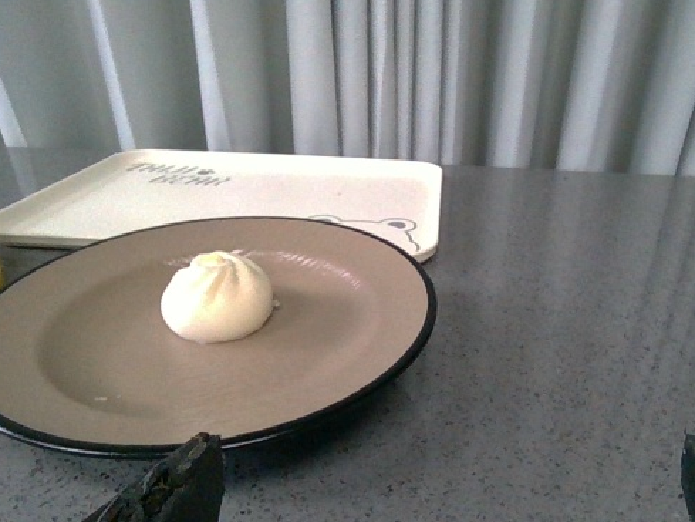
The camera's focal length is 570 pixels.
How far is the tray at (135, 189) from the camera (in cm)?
54.2
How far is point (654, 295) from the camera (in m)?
0.412
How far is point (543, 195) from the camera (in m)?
0.622
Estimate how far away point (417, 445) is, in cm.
26.7
